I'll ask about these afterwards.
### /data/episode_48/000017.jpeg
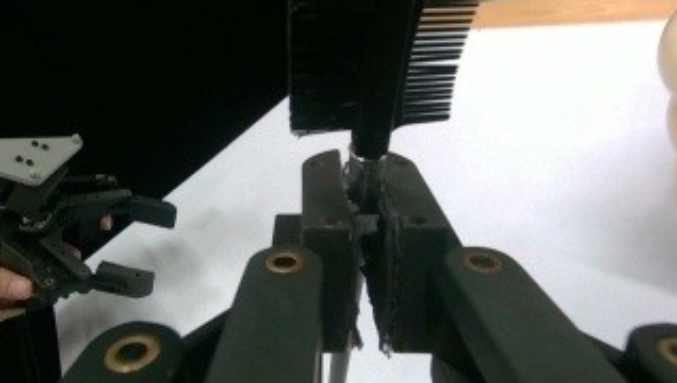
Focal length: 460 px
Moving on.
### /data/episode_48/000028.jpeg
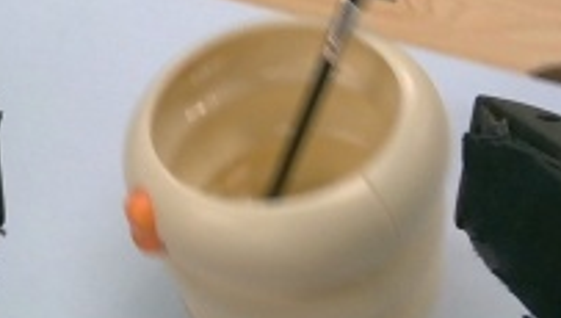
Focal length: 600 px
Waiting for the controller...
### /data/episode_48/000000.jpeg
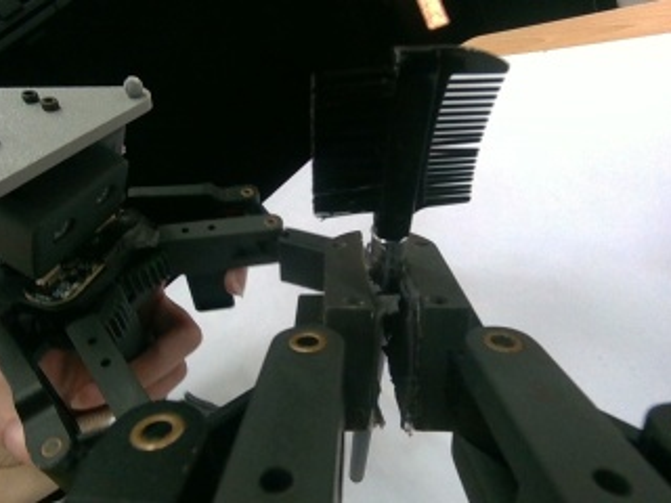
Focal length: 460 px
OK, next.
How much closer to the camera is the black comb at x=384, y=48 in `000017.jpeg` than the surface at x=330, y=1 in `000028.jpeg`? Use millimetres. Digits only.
333
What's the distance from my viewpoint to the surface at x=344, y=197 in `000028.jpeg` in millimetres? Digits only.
165
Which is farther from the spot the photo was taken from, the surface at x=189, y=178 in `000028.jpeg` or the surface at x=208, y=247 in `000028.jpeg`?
surface at x=189, y=178 in `000028.jpeg`
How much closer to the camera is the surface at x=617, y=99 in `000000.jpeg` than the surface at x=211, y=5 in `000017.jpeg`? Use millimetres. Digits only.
859
